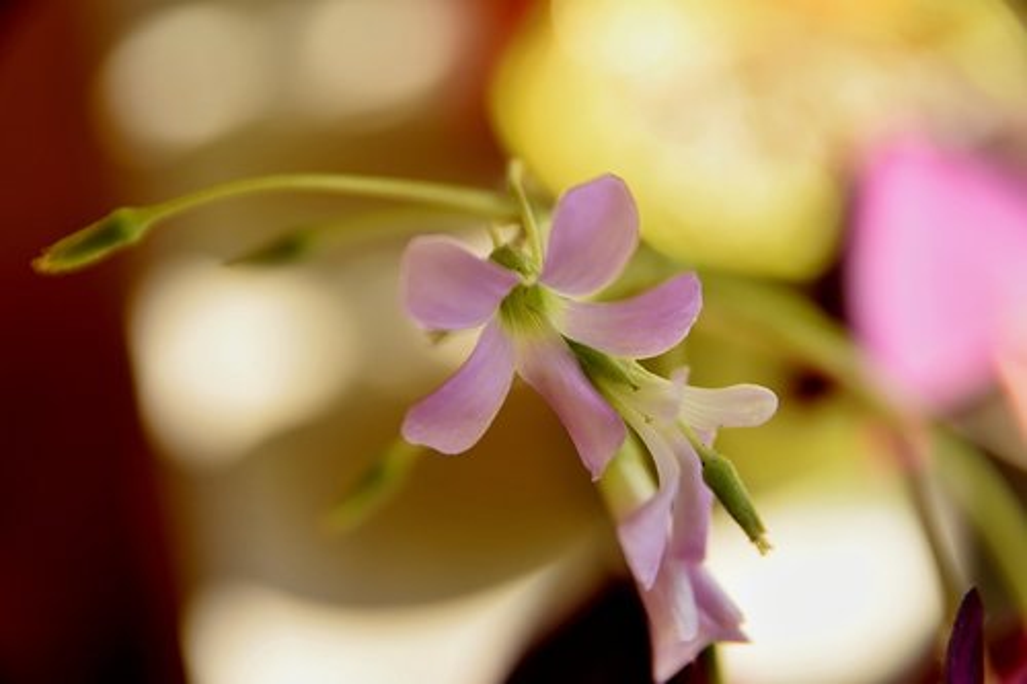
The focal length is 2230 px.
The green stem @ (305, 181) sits 21.3 centimeters from the camera.
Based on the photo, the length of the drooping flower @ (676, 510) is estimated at 2.6 centimeters.
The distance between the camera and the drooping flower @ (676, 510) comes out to 19.6 centimeters.
